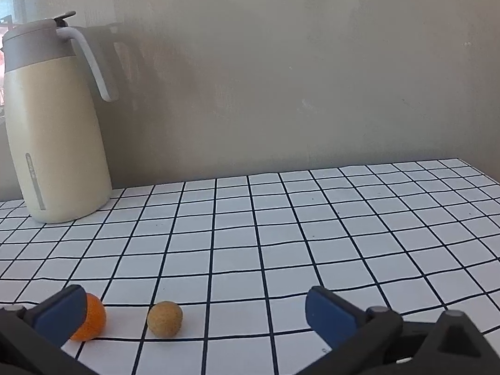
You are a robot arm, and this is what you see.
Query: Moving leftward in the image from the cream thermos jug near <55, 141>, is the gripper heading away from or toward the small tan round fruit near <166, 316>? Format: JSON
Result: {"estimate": "away from"}
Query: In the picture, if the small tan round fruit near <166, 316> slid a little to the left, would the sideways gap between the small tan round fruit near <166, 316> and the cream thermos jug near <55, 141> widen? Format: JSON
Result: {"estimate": "no"}
